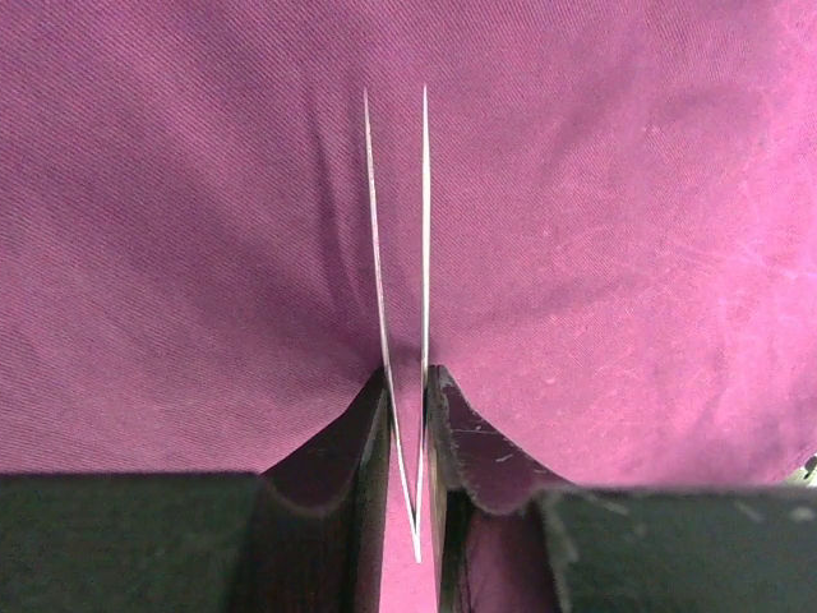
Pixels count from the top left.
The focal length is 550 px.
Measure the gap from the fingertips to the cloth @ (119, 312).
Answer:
7.3 cm
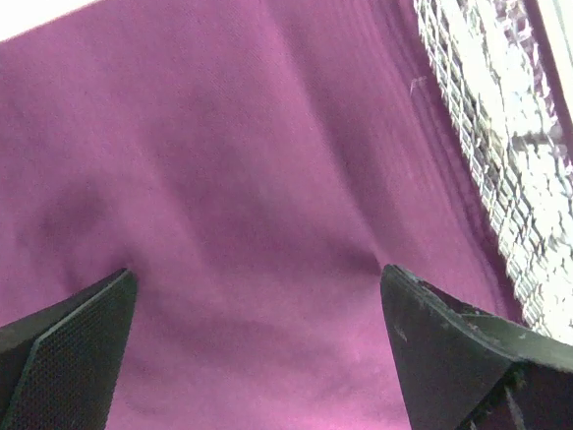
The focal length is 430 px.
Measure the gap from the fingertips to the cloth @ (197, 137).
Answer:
5.1 cm
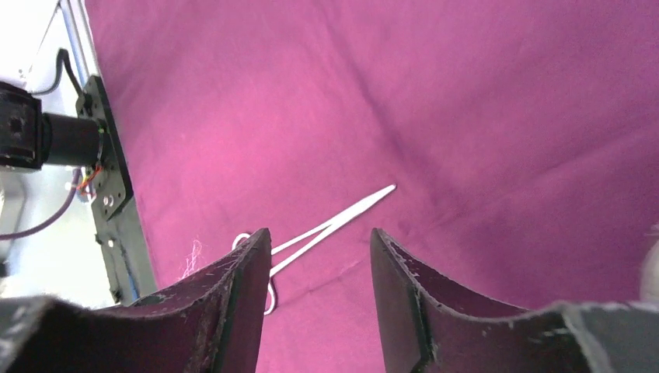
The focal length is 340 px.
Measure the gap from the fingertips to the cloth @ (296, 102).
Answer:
14.3 cm
